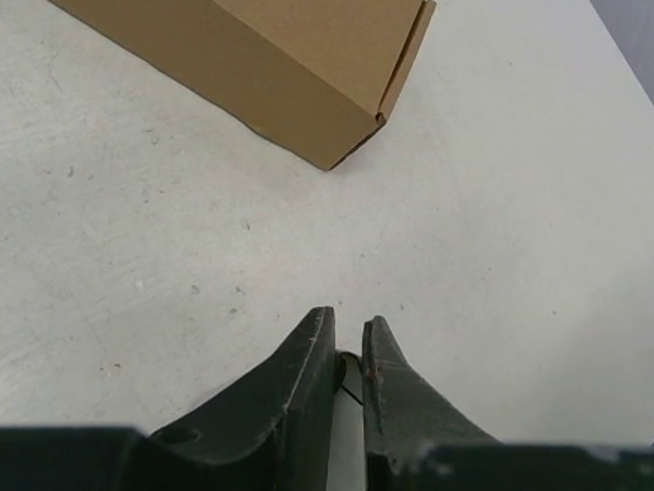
How far are the spot at pixel (124, 294) and the spot at pixel (638, 368) from each other (cm)?
30.7
I want to know how far the spot at pixel (124, 294) is from the camera. (Unit: cm)
22.4
Of the spot at pixel (530, 110) and the spot at pixel (235, 135), which sits deeper in the scene?
spot at pixel (530, 110)
the depth at the spot at pixel (168, 42) (cm)?
24.7
